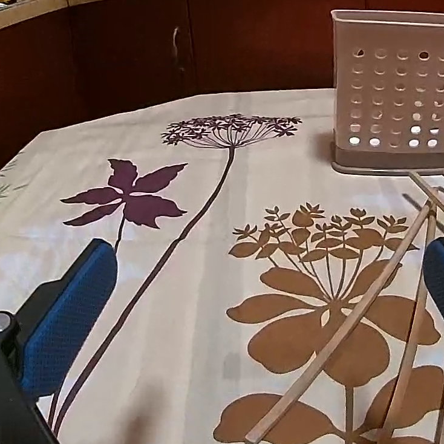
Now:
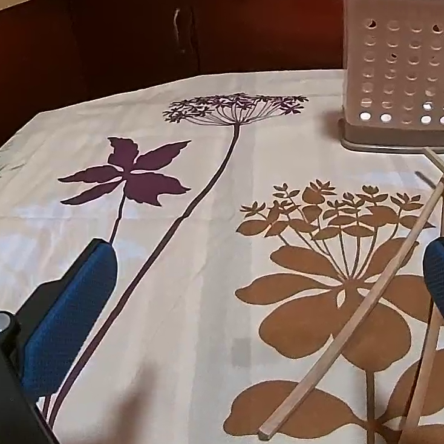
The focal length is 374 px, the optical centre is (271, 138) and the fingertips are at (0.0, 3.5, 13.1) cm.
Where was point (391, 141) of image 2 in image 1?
[380, 164]
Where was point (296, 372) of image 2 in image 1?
[281, 386]
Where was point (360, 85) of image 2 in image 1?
[349, 111]
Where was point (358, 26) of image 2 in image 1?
[346, 54]
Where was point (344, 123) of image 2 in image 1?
[334, 146]
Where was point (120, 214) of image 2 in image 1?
[120, 235]
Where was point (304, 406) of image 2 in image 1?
[288, 417]
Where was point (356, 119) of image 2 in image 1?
[345, 143]
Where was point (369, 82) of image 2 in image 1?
[357, 108]
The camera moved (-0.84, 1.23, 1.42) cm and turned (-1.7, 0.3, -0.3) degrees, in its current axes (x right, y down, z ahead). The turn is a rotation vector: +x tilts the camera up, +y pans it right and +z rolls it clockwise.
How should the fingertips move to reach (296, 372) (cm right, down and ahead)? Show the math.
In image 1: (281, 386)
Lens distortion: too large to triangulate
Estimated depth ~ 15.8 cm
Right of the camera ~ 1.3 cm
Down from the camera ~ 11.5 cm
From the fingertips = (right, down, depth) - fingertips = (1.3, 11.5, 15.8) - (0.0, 3.5, 13.1) = (1.3, 8.0, 2.7) cm
Would the fingertips close on that exact spot? no
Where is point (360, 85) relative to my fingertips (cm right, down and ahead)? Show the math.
In image 1: (349, 111)
Lens distortion: too large to triangulate
Estimated depth ~ 31.2 cm
Right of the camera ~ 7.7 cm
Down from the camera ~ -4.6 cm
From the fingertips = (right, down, depth) - fingertips = (7.7, -4.6, 31.2) - (0.0, 3.5, 13.1) = (7.7, -8.1, 18.1) cm
Would the fingertips close on that exact spot? no
